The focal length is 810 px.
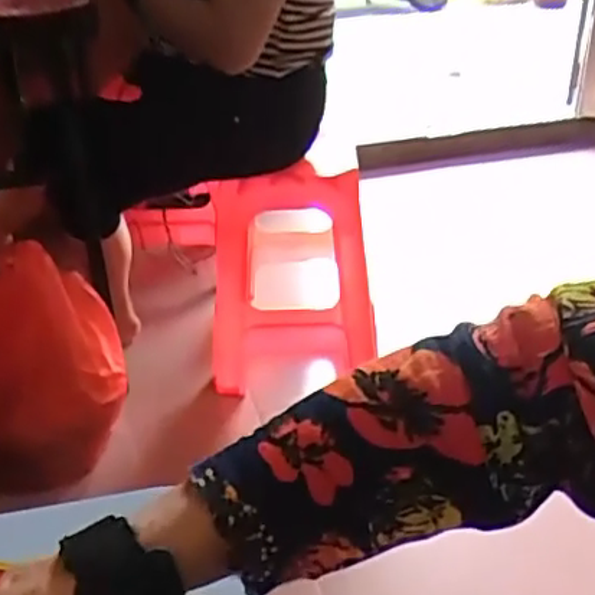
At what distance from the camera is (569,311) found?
300 millimetres

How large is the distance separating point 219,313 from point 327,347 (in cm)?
23.8

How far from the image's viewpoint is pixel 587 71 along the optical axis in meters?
2.56

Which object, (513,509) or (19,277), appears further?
(19,277)

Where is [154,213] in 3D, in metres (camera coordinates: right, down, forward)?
(-0.363, -0.212, 2.056)

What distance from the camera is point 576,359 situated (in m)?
0.28

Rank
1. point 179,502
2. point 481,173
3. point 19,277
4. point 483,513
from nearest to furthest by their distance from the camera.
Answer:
point 179,502 < point 483,513 < point 19,277 < point 481,173

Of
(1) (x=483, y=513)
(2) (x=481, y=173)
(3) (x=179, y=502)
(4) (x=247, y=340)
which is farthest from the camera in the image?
(2) (x=481, y=173)

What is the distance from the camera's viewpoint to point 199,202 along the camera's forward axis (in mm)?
2118

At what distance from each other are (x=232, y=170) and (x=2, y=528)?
1380 millimetres

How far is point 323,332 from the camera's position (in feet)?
5.47

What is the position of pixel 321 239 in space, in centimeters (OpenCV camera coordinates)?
(5.9, -13.9, 197.2)

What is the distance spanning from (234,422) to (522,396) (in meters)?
1.53

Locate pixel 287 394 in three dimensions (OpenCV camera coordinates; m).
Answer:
(-0.023, 0.215, 1.790)

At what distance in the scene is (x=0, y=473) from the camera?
4.851 feet

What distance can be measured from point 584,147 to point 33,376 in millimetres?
1959

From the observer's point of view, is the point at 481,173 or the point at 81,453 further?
the point at 481,173

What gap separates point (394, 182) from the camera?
8.455 ft

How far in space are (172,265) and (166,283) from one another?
47 millimetres

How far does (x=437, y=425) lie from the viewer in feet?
0.97

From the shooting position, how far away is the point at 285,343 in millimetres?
1690

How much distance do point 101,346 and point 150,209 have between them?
595 mm

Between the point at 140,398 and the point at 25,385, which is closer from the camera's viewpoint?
the point at 25,385
